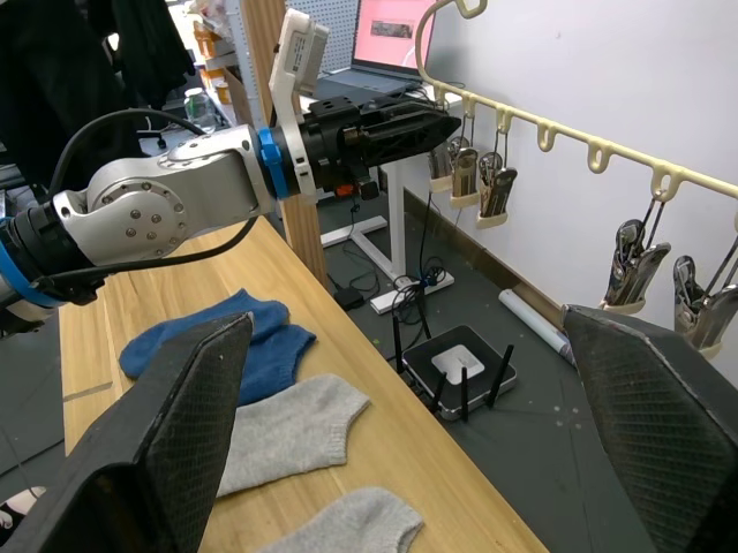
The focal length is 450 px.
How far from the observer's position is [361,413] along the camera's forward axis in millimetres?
434

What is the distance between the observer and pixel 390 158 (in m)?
0.322

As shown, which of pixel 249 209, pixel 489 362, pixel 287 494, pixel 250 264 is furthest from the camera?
pixel 489 362

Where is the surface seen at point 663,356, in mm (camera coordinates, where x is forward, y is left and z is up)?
(72, -47, -13)

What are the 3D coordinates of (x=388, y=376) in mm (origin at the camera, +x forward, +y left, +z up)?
(468, -19, -103)

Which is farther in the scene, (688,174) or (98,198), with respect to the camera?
(98,198)

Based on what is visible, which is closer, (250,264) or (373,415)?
(373,415)

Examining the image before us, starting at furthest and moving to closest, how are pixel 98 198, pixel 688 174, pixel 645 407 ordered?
pixel 98 198, pixel 688 174, pixel 645 407

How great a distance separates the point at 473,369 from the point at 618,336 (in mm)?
1153

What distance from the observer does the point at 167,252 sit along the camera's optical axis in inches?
11.97

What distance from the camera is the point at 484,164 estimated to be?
309 mm

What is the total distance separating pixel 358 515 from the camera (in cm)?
35.5

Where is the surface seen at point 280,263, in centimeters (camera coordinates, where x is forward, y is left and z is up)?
(64.5, 12.7, 2.0)

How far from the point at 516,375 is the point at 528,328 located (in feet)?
0.735

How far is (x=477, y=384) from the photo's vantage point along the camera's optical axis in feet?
3.776

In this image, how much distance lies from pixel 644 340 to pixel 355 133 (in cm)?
25.6

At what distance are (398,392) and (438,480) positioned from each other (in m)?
0.097

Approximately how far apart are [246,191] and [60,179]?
118 mm

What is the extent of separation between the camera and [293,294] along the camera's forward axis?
0.585 m

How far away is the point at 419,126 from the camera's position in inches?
12.18

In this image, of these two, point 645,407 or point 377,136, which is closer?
point 645,407

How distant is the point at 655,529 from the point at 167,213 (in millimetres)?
284

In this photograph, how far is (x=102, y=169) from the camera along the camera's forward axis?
0.282 m
